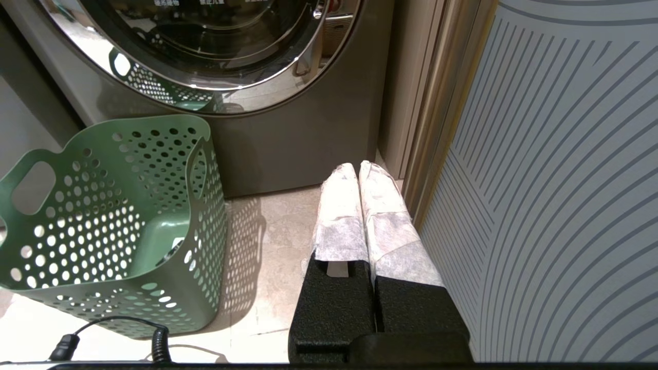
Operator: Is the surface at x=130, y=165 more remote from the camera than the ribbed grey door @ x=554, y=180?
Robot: yes
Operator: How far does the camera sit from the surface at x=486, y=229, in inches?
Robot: 15.5
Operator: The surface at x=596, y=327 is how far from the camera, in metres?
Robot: 0.263
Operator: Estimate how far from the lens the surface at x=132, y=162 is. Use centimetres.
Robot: 75.2
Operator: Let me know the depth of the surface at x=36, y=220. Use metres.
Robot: 0.549
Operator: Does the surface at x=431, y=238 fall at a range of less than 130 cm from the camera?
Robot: yes
